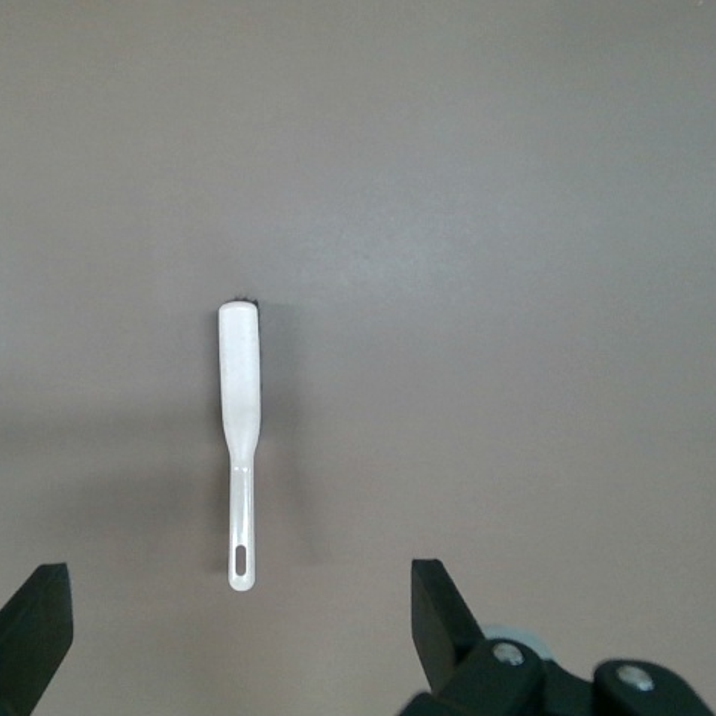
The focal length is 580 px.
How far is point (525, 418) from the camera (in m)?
0.61
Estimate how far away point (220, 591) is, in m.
0.64
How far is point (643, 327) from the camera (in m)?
0.60
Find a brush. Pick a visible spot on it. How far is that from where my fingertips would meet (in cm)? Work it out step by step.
Where the fingertips would meet: at (241, 570), depth: about 16.4 cm
Brush: at (240, 403), depth: about 57.8 cm
Forward = object depth - fingertip depth = 57.8 - 16.4 = 41.4 cm
Right of the fingertips: about -2.8 cm
Down from the fingertips: about -1.7 cm
Total distance = sqrt(forward^2 + right^2 + down^2) = sqrt(41.4^2 + (-2.8)^2 + (-1.7)^2) = 41.5 cm
